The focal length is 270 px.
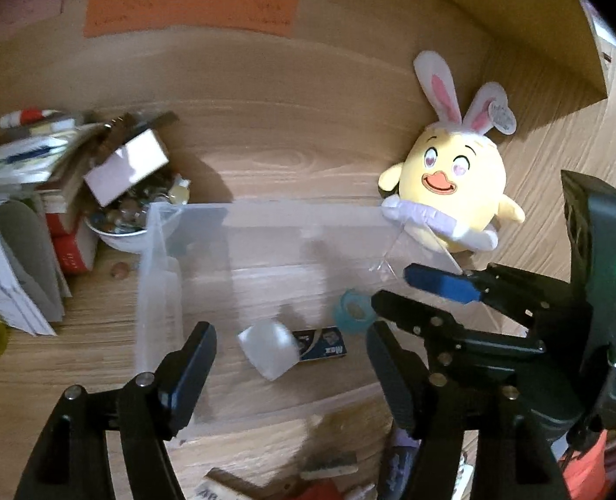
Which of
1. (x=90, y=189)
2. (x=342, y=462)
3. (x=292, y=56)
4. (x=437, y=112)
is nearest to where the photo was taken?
(x=342, y=462)

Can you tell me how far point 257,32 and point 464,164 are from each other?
0.27 meters

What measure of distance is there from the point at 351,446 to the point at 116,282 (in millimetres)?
248

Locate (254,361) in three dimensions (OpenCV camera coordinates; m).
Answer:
(-0.034, 0.072, 0.161)

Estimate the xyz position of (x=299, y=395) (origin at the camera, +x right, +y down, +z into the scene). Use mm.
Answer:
(-6, 110, 182)

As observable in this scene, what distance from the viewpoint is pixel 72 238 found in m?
0.16

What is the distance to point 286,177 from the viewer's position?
341 millimetres

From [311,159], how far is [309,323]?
21.1 cm

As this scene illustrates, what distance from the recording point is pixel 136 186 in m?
0.21

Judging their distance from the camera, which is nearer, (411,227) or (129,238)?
(129,238)

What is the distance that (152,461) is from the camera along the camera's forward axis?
3.9cm

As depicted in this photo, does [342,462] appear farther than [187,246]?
No

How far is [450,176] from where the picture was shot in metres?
0.29

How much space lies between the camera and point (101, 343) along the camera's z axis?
0.16 metres

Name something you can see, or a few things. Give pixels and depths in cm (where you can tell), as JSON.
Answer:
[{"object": "clear plastic box", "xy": [188, 281]}, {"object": "small dark packet", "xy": [323, 344], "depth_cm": 20.6}, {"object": "white tape roll", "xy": [268, 348], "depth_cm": 16.5}, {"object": "teal tape ring", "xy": [354, 311]}, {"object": "wooden table", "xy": [292, 159], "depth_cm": 32.5}]

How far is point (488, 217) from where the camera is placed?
289 millimetres

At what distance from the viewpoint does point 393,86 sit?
0.29m

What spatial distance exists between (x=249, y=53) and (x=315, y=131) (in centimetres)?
12.9
